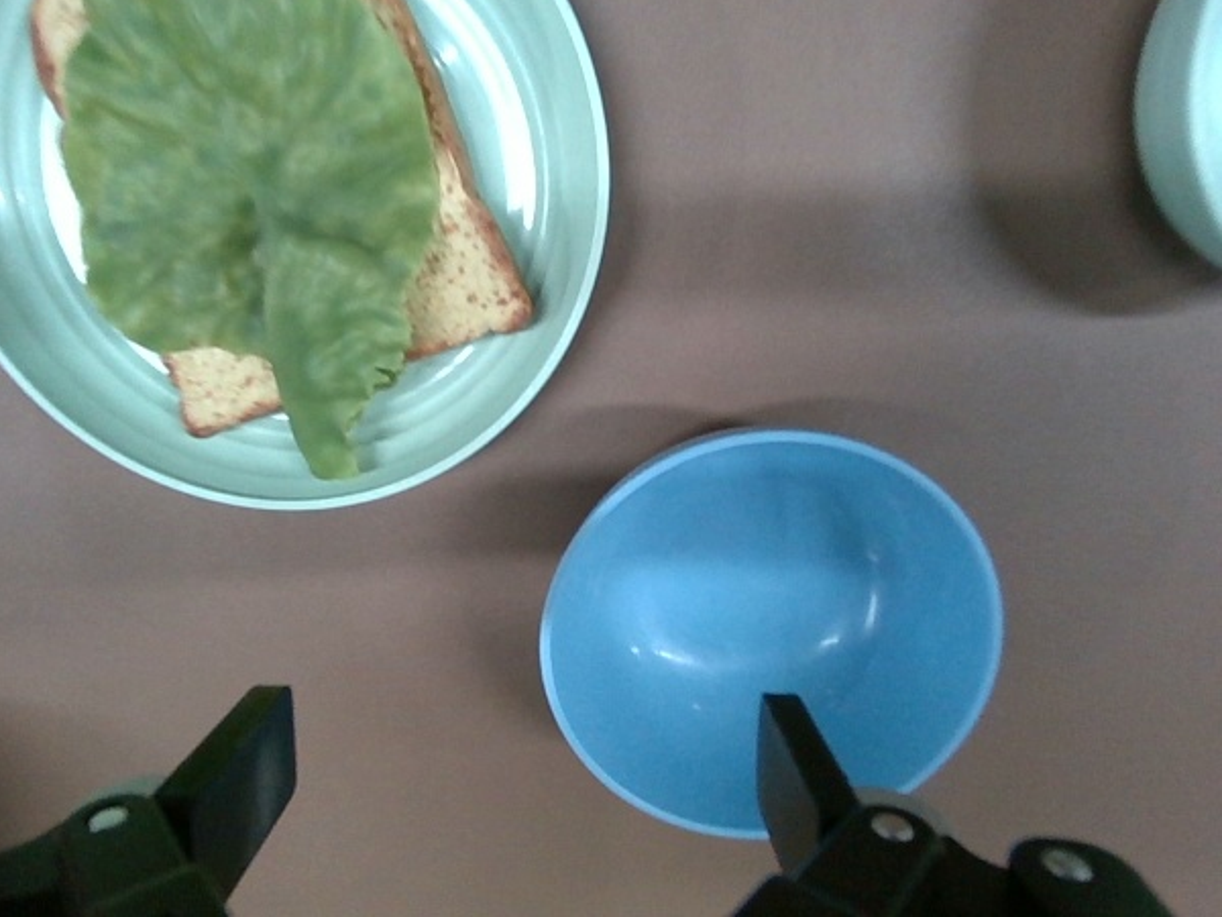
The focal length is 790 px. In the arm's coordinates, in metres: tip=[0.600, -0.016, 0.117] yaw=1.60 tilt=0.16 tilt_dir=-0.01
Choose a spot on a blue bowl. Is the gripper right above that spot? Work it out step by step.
Blue bowl: at (762, 561)
Where the gripper would land: (542, 592)
Error right in the picture ≈ 0.075 m
Error up in the picture ≈ -0.011 m (measured parallel to the ground, though from here the point appears above the landing spot)
Picture right, in the arm's axes = (cos(yaw), sin(yaw)) = (cos(1.60), sin(1.60)) = (-0.029, 1.000)
Picture up, in the arm's axes = (-sin(yaw), cos(yaw)) = (-1.000, -0.029)
Move = error right × picture right + error up × picture up = 0.075 × (-0.029, 1.000) + (-0.011) × (-1.000, -0.029) = (0.009, 0.075) m
Target = tip + move = (0.600, -0.016) + (0.009, 0.075) = (0.609, 0.059) m
Length of the move = √(0.009² + 0.075²) = 0.076 m
Lined up (within 0.02 m)? 0.076 ≥ 0.02, so no
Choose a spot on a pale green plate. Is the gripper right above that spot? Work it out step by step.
Pale green plate: at (491, 9)
Where the gripper would land: (542, 592)
Error right in the picture ≈ -0.011 m
Error up in the picture ≈ 0.164 m
Picture right, in the arm's axes = (cos(yaw), sin(yaw)) = (cos(1.60), sin(1.60)) = (-0.029, 1.000)
Picture up, in the arm's axes = (-sin(yaw), cos(yaw)) = (-1.000, -0.029)
Move = error right × picture right + error up × picture up = -0.011 × (-0.029, 1.000) + 0.164 × (-1.000, -0.029) = (-0.164, -0.016) m
Target = tip + move = (0.600, -0.016) + (-0.164, -0.016) = (0.436, -0.032) m
Length of the move = √((-0.164)² + (-0.016)²) = 0.165 m
Lined up (within 0.02 m)? 0.165 ≥ 0.02, so no
